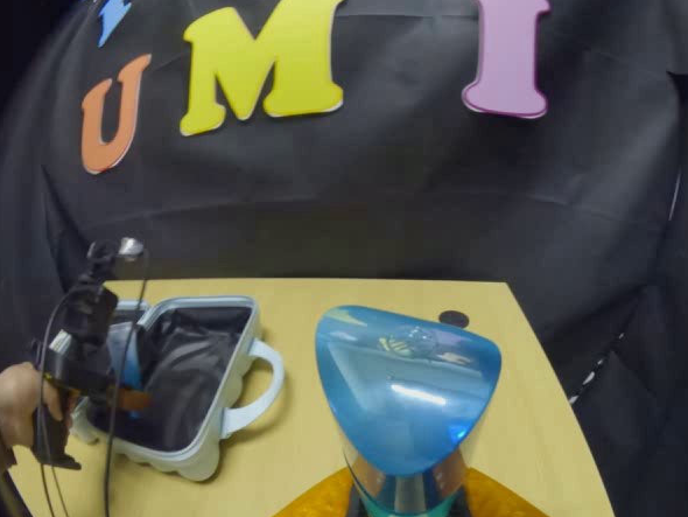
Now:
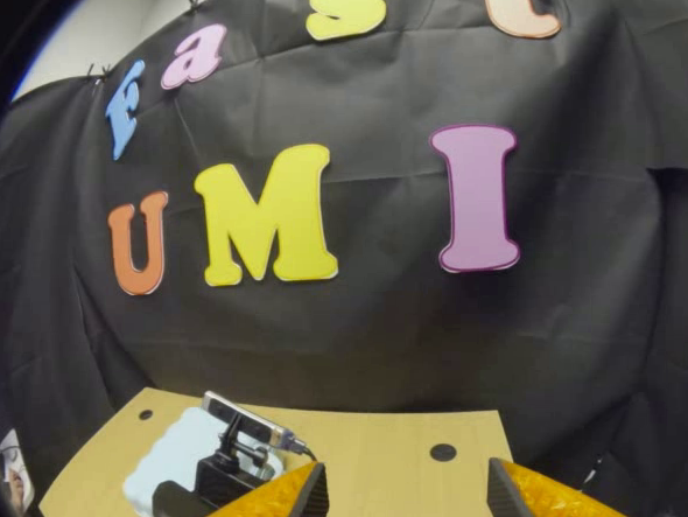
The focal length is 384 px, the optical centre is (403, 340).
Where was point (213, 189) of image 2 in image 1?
[205, 34]
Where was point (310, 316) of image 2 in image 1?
[302, 156]
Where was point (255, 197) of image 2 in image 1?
[254, 33]
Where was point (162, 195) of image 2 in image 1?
[145, 58]
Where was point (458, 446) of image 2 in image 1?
[470, 313]
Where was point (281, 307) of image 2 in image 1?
[268, 148]
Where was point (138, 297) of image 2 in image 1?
[102, 174]
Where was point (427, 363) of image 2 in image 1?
[433, 219]
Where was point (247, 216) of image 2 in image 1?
[241, 52]
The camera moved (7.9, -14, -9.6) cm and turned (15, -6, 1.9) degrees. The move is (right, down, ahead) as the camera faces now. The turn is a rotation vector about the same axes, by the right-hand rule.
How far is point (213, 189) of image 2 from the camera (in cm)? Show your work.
Same point in image 1: (205, 34)
Lens distortion: too large to triangulate
Depth ≈ 74.3 cm
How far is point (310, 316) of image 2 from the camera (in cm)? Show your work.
Same point in image 1: (302, 156)
Lens distortion: too large to triangulate
Depth ≈ 84.0 cm
